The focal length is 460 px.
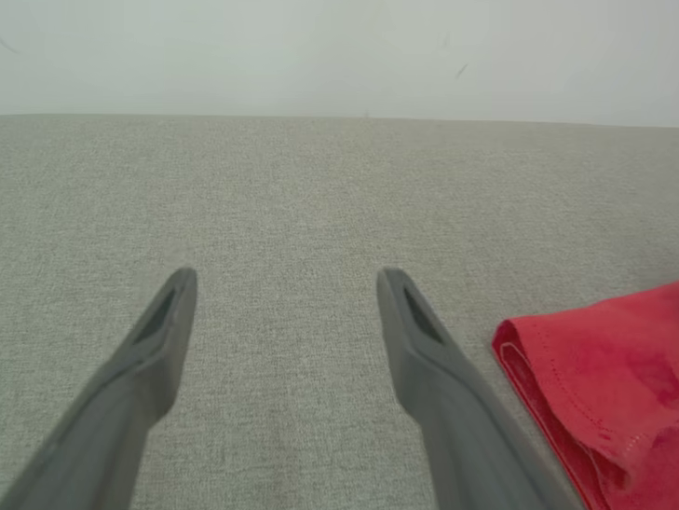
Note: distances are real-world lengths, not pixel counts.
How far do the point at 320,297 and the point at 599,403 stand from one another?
142mm

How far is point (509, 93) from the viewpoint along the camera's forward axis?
0.654 metres

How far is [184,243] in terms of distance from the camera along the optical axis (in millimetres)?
273

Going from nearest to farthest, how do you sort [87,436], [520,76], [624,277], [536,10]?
[87,436] → [624,277] → [536,10] → [520,76]

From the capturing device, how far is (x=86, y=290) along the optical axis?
23.7cm

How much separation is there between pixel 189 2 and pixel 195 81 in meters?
0.092

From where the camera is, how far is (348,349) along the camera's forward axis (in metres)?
0.239

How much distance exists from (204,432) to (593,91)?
2.333 feet

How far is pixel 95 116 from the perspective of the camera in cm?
39.7

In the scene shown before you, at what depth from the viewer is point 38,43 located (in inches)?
18.57

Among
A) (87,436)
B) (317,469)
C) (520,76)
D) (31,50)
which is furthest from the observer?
(520,76)

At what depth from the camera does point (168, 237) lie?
274 mm

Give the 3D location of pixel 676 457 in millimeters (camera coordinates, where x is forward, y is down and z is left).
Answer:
(228, 93, -155)

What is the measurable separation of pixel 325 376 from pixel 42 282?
166mm

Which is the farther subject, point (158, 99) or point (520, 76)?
point (520, 76)

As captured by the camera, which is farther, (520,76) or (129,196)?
(520,76)

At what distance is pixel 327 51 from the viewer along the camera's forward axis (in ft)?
1.826

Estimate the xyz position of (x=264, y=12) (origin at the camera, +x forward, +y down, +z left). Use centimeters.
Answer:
(50.9, -28.2, 8.7)

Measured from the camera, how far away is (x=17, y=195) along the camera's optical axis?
0.942ft

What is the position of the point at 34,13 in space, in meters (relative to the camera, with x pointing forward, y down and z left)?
(0.452, -0.271, 0.340)

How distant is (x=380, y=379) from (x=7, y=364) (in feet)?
0.597

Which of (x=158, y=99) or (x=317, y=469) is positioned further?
(x=158, y=99)

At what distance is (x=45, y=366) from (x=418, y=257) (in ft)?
0.711
